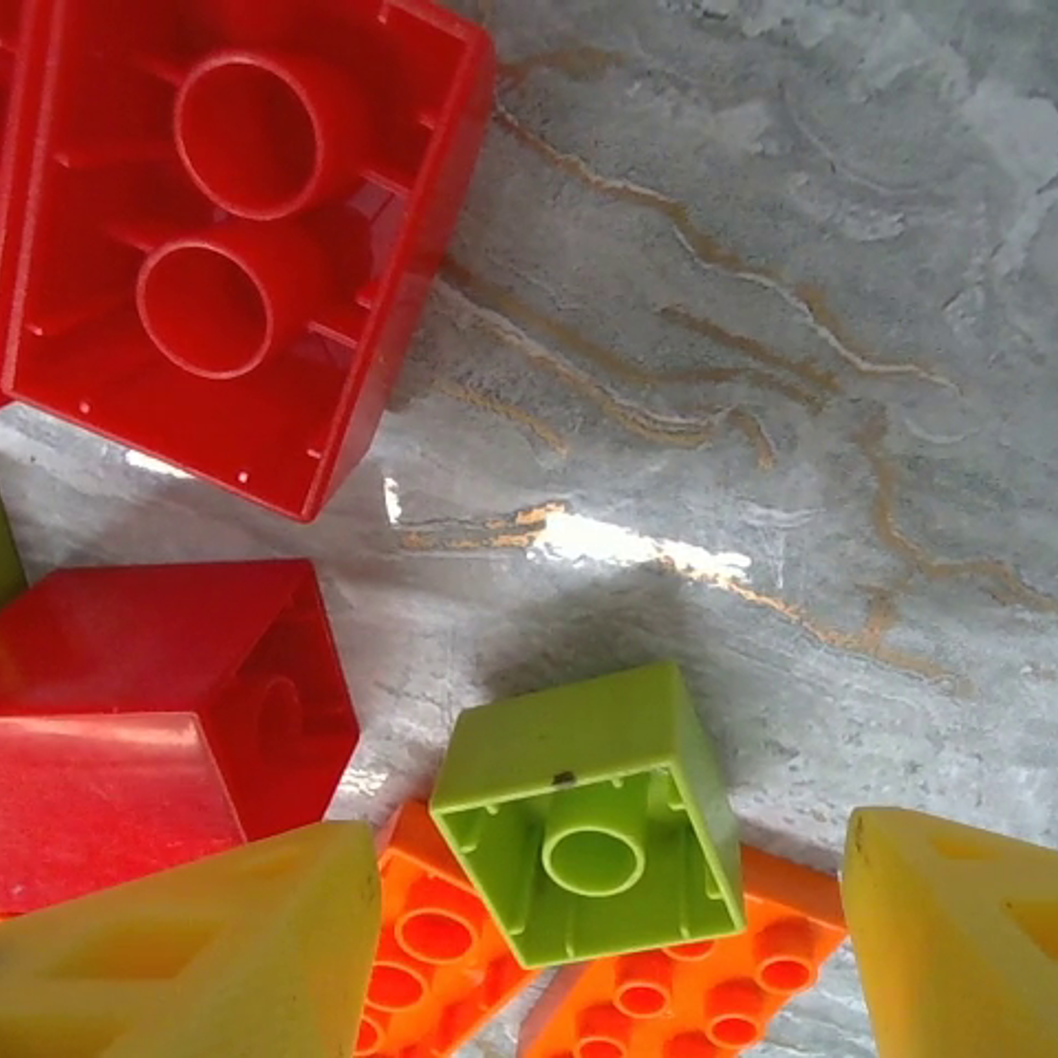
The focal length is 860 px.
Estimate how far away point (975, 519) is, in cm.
10.6
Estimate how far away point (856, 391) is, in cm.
10.0
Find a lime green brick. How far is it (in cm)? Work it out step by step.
Position in the image: (580, 805)
Edges: (553, 691), (616, 952)
Apparent span = √((616 − 553)² + (952 − 691)²) = 268 px
Actual span ≈ 3.6 cm
Depth = focal length × actual span / apparent span = 860 × 3.6 / 268 = 11.6 cm
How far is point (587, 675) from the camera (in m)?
0.121
